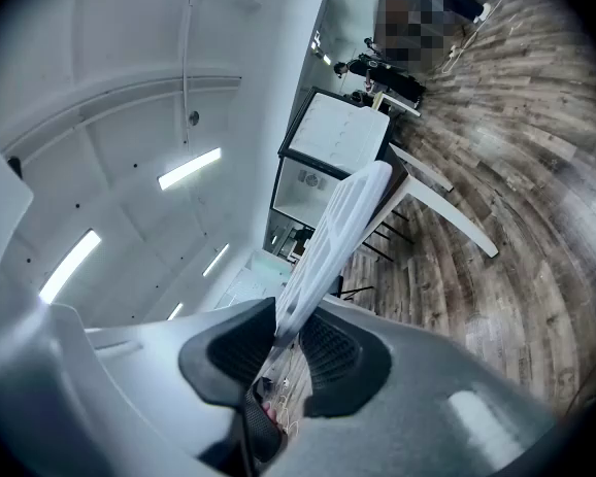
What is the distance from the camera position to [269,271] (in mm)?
5369

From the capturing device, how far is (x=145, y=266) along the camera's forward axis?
2603 millimetres

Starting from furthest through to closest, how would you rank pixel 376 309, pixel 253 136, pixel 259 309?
1. pixel 253 136
2. pixel 376 309
3. pixel 259 309

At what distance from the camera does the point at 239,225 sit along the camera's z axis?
503.9 centimetres

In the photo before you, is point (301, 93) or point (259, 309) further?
point (301, 93)

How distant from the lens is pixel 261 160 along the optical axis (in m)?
3.33

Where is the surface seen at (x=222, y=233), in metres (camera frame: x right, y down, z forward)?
(-2.463, -0.145, 4.741)

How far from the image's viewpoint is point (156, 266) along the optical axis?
9.511 ft

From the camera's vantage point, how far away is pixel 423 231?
1.19 metres

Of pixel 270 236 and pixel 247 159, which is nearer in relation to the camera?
pixel 247 159

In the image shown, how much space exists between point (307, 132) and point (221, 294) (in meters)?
5.15

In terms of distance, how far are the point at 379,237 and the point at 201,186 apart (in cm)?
360.4

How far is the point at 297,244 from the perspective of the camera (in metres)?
1.13

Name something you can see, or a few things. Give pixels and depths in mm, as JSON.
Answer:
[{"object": "white cabinet", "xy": [339, 135], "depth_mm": 603}]

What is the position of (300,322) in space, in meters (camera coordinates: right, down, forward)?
(0.002, 0.052, 0.091)

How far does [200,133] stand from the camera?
222.8 centimetres

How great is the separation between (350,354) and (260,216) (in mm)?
4865

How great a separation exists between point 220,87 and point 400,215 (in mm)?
3401
